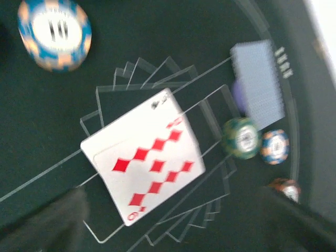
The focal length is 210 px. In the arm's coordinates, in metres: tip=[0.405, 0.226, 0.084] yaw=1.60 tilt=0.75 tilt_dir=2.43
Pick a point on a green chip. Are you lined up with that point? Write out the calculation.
Green chip: at (241, 137)
Going straight down, the gripper lands at: (122, 176)
Error right in the picture ≈ 0.112 m
Error up in the picture ≈ 0.030 m
Picture right, in the arm's axes = (cos(yaw), sin(yaw)) = (cos(1.60), sin(1.60)) = (-0.029, 1.000)
Picture up, in the arm's axes = (-sin(yaw), cos(yaw)) = (-1.000, -0.029)
Move = error right · picture right + error up · picture up = 0.112 · (-0.029, 1.000) + 0.030 · (-1.000, -0.029) = (-0.033, 0.111) m
Target = tip + move = (0.405, 0.226) + (-0.033, 0.111) = (0.372, 0.337) m
Length of the move = √((-0.033)² + 0.111²) = 0.116 m
Lined up (within 0.02 m)? 0.116 ≥ 0.02, so no
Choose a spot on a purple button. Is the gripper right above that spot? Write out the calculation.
Purple button: at (239, 97)
Going straight down, the gripper lands at: (122, 176)
Error right in the picture ≈ 0.126 m
Error up in the picture ≈ 0.072 m
Picture right, in the arm's axes = (cos(yaw), sin(yaw)) = (cos(1.60), sin(1.60)) = (-0.029, 1.000)
Picture up, in the arm's axes = (-sin(yaw), cos(yaw)) = (-1.000, -0.029)
Move = error right · picture right + error up · picture up = 0.126 · (-0.029, 1.000) + 0.072 · (-1.000, -0.029) = (-0.076, 0.124) m
Target = tip + move = (0.405, 0.226) + (-0.076, 0.124) = (0.329, 0.350) m
Length of the move = √((-0.076)² + 0.124²) = 0.145 m
Lined up (within 0.02 m)? 0.145 ≥ 0.02, so no
